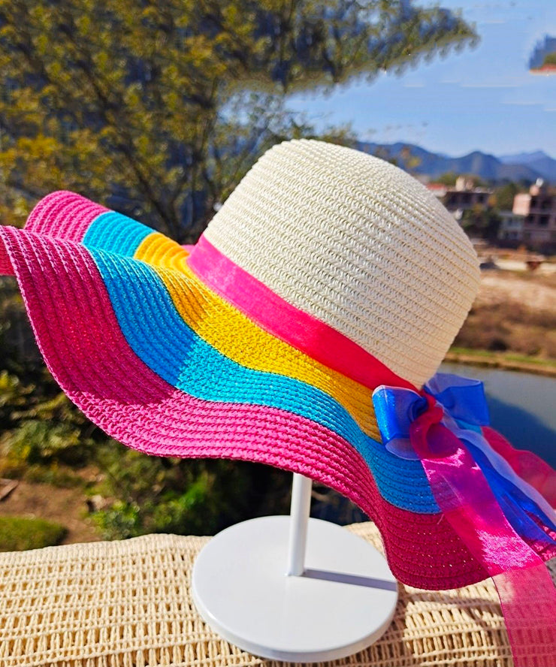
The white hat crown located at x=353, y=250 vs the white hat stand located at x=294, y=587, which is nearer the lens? white hat crown
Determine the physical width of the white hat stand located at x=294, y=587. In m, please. 0.134
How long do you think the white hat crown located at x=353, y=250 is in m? 0.164
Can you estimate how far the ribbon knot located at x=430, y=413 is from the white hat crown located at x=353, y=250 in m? 0.120
